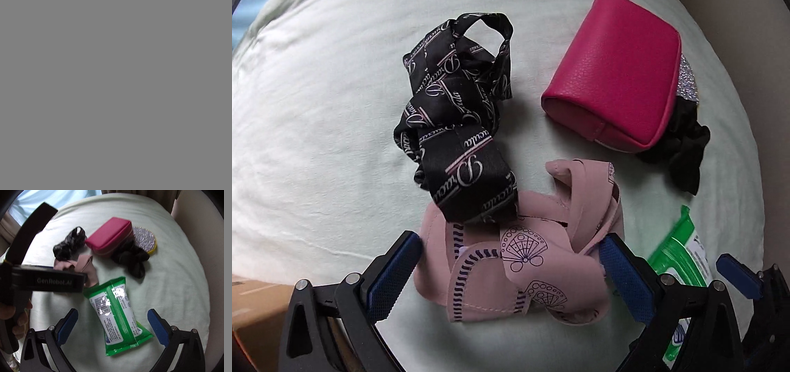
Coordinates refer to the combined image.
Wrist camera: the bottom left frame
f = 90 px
[request] how far behind the pink pouch near (107, 237), depth-wise, is point (54, 241)?
[reply] I'd say 85 mm.
[request] how far behind point (58, 320), depth-wise, is point (60, 241)?
[reply] I'd say 74 mm.
[request] So is point (91, 292) further from the camera than 330 mm, would you say?
[reply] No
[request] Could you estimate how far point (152, 329) is from the camera?
[reply] About 120 mm from the camera.
[request] What's the distance to point (76, 312) from the camera position?
[reply] It's 105 mm away.
[request] Point (72, 345) — depth?
[reply] It's 124 mm away.
[request] Estimate, in the real 3D scene, the distance from the pink pouch near (107, 237) to point (72, 345).
[reply] Just about 213 mm.
[request] How long would a straight line from point (76, 312) to point (58, 320) be?
[reply] The distance is about 81 mm.
